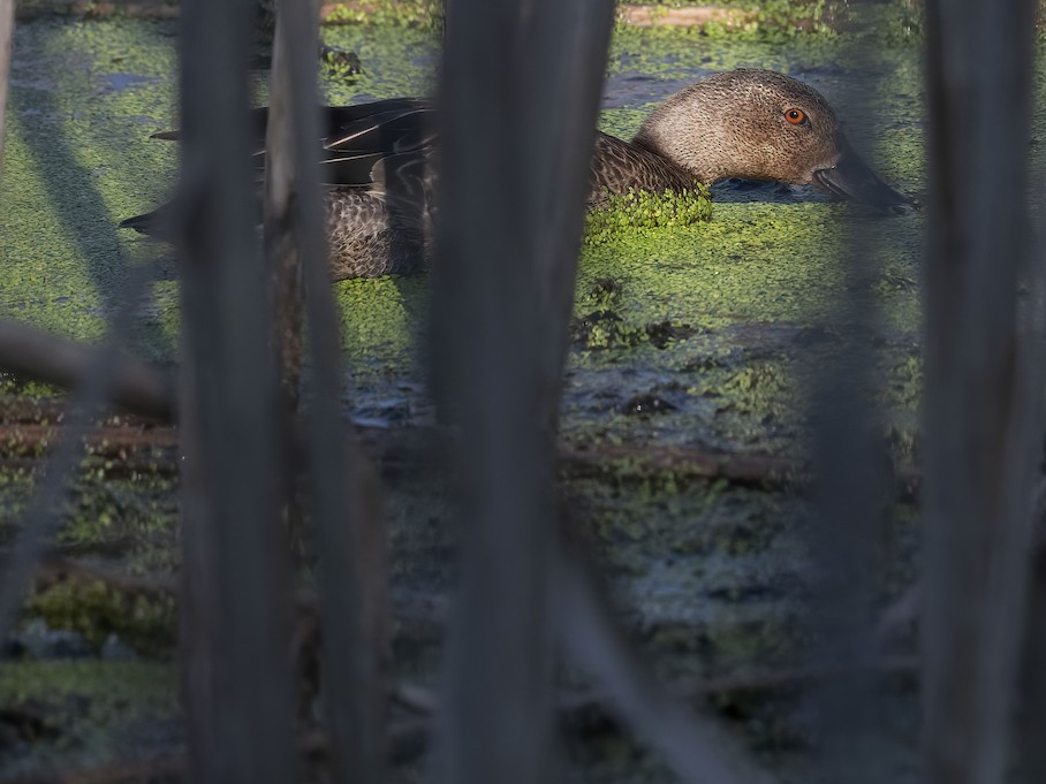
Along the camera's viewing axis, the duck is 1.3 metres out.
